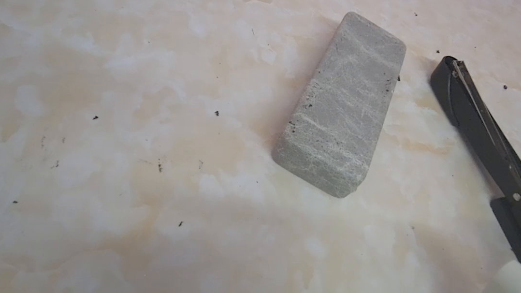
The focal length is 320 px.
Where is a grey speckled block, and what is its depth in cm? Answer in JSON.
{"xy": [324, 148], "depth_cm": 22.2}
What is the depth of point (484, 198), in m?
0.29
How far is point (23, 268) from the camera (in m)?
0.17
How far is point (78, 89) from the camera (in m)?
0.23
